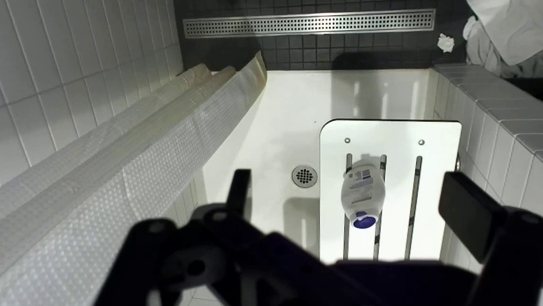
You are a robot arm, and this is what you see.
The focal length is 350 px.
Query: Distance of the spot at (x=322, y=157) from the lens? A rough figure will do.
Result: Roughly 94 cm.
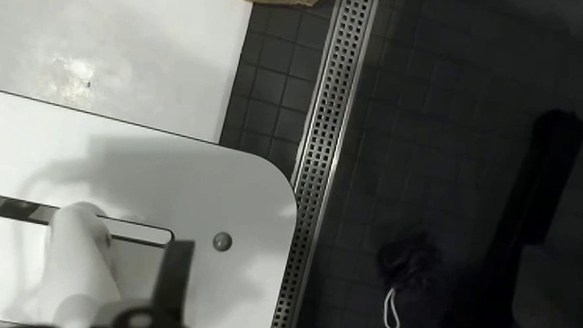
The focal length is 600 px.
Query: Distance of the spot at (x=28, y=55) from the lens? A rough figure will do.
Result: Roughly 88 cm.
